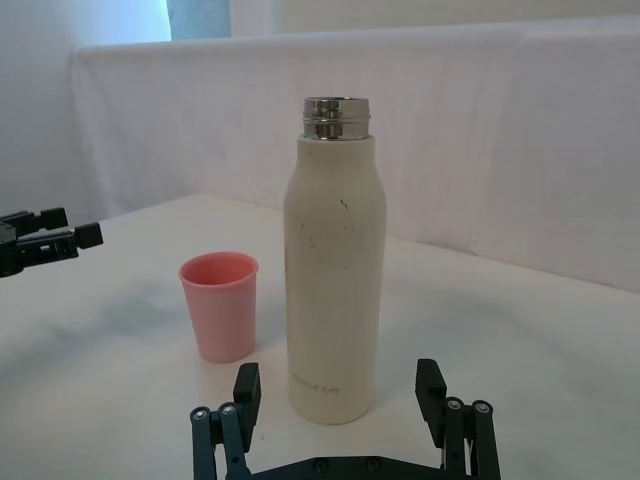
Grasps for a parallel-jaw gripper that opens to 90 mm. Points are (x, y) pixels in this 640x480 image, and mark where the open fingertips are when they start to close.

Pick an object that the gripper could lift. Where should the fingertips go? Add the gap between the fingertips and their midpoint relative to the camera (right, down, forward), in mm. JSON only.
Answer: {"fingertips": [[170, 304], [271, 291]], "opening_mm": 88, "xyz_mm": [-89, 46, 351]}

